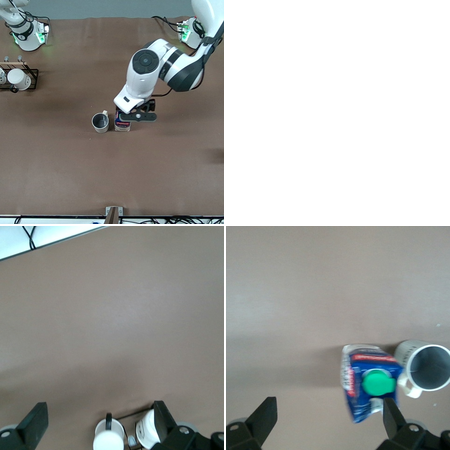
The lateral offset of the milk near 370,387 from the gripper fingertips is four centimetres right.
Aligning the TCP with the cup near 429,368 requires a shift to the right.
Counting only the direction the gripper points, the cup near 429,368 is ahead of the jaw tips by twenty-one centimetres.
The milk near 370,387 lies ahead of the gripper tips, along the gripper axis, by five centimetres.
